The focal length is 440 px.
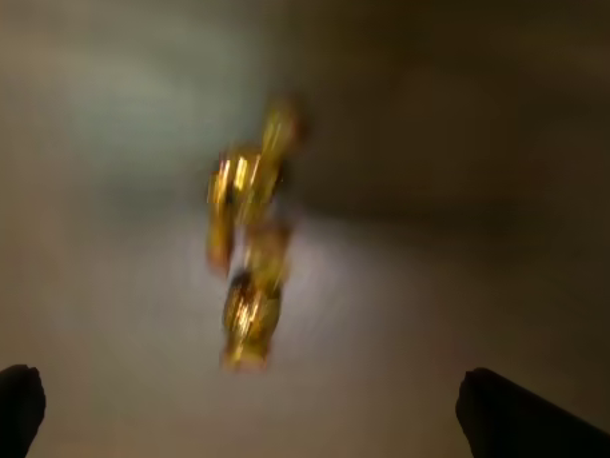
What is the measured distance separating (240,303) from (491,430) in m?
0.091

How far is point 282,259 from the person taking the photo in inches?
6.07

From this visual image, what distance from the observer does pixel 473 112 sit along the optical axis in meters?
0.141

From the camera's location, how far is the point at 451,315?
16.4 centimetres

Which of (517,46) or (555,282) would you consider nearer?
(517,46)

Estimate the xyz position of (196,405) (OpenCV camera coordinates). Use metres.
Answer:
(-0.045, 0.073, 0.176)

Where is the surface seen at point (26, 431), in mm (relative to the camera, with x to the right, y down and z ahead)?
(-58, 42, 84)

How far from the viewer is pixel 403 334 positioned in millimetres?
166

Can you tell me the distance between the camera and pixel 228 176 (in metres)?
0.141

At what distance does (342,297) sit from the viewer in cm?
16.0

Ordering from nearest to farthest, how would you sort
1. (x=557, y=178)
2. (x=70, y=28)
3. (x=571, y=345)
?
(x=70, y=28)
(x=557, y=178)
(x=571, y=345)

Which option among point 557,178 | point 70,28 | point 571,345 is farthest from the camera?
point 571,345

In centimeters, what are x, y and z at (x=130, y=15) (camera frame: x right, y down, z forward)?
(-5.3, -6.5, 12.7)

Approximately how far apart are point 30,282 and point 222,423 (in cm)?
9.6

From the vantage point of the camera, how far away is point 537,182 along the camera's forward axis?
0.149 metres

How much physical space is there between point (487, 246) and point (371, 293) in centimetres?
4.2

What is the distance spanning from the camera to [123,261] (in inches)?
6.04

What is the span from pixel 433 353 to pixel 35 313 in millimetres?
153

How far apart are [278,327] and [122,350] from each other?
6.3cm

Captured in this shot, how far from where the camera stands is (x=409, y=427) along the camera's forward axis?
0.594ft

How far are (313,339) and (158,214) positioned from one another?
74mm

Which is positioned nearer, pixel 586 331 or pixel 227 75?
pixel 227 75
